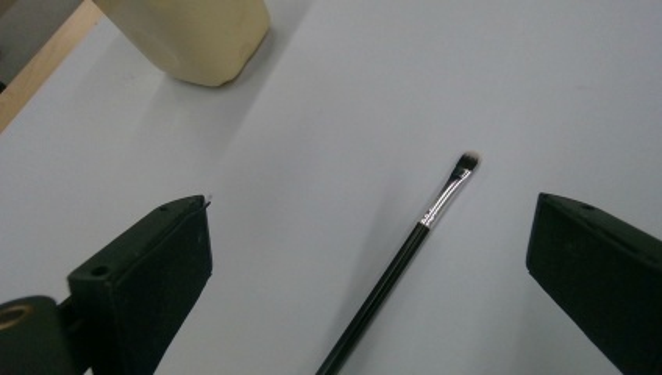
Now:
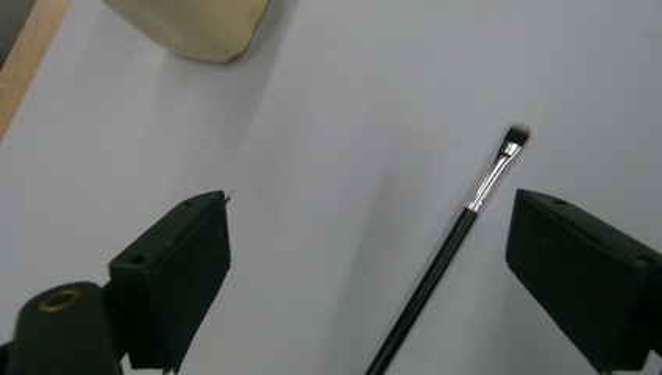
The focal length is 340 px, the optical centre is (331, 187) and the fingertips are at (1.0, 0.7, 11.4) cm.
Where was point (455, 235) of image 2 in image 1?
[407, 247]
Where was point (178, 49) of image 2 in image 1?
[175, 71]
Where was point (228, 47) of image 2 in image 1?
[220, 72]
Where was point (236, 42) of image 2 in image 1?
[228, 69]
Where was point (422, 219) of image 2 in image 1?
[378, 232]
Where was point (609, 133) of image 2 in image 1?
[548, 164]
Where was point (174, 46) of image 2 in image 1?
[171, 68]
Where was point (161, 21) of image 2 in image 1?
[162, 42]
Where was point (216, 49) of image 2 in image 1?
[208, 72]
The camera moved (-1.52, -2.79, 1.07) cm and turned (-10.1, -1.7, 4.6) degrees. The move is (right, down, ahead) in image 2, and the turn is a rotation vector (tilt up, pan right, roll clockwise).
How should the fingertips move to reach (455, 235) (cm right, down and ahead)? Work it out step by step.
Match in image 1: (407, 247)
Lens distortion: small
With the camera's turn undone = (407, 247) rotated by (10.1, 1.7, -4.6) degrees = (419, 180)
Disparity in y = 180 - 235 = -55 px
Pixels from centre = 180 - 187 = -7 px
Depth = (focal length * move down - pixels from centre * move ahead) / disparity = (340 * (-2.79) - (-7) * 1.07) / (-55) = (-948.6 - (-7.49)) / (-55) = -941.11 / (-55) = 17.1 cm
Right of the camera = (x - centre x) * depth / focal length = (455 - 331) * 17.1 / 340 = 6.2 cm
Down from the camera = (y - centre y) * depth / focal length = (235 - 187) * 17.1 / 340 = 2.4 cm
From the fingertips = (right, down, depth) - fingertips = (6.2, 2.4, 17.1) - (1.0, 0.7, 11.4) = (5.2, 1.7, 5.7) cm
Between the fingers? no
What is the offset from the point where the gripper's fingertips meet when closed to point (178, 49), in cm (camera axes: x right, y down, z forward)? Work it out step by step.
Match in image 1: (175, 71)
Lens distortion: small
With the camera's turn undone = (175, 71) rotated by (10.1, 1.7, -4.6) degrees = (164, 15)
Disparity in y = 15 - 49 = -34 px
Pixels from centre = 15 - 187 = -172 px
Depth = (focal length * move down - pixels from centre * move ahead) / disparity = (340 * (-2.79) - (-172) * 1.07) / (-34) = (-948.6 - (-184.04)) / (-34) = -764.56 / (-34) = 22.5 cm
Right of the camera = (x - centre x) * depth / focal length = (178 - 331) * 22.5 / 340 = -10.1 cm
Down from the camera = (y - centre y) * depth / focal length = (49 - 187) * 22.5 / 340 = -9.1 cm
From the fingertips = (right, down, depth) - fingertips = (-10.1, -9.1, 22.5) - (1.0, 0.7, 11.4) = (-11.1, -9.8, 11.1) cm
Between the fingers? no
